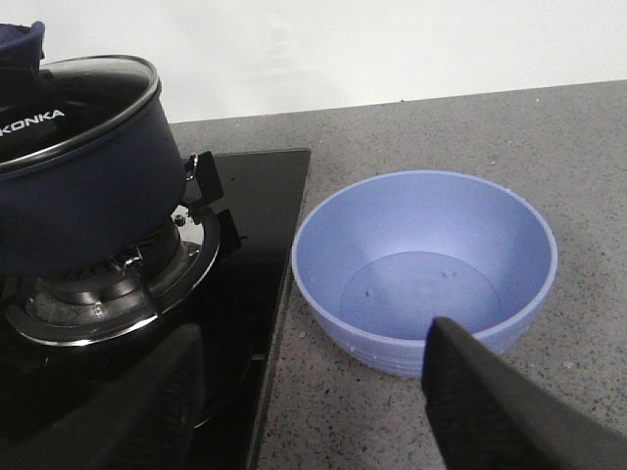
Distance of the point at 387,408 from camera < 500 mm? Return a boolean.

true

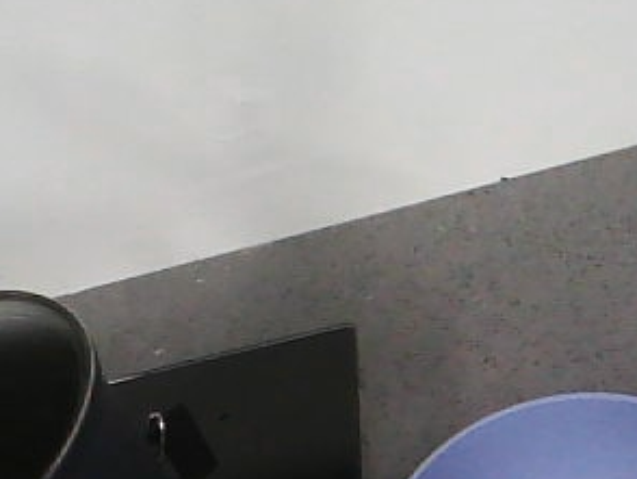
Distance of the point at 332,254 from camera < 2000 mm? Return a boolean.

true

